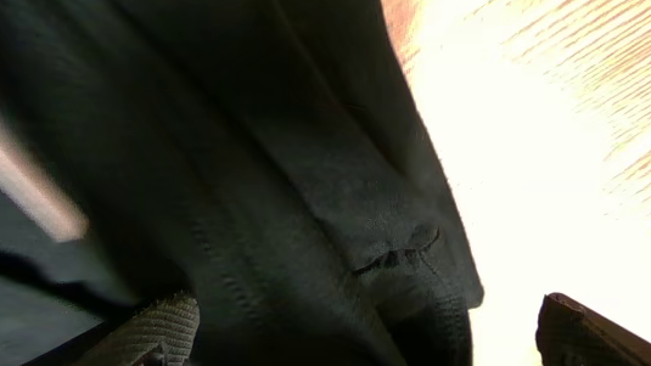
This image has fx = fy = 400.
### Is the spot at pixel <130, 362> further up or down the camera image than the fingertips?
down

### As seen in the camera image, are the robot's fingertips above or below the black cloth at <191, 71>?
below

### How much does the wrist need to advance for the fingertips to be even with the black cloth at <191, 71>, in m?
0.062 m

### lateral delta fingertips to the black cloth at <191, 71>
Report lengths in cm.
5.8 cm left

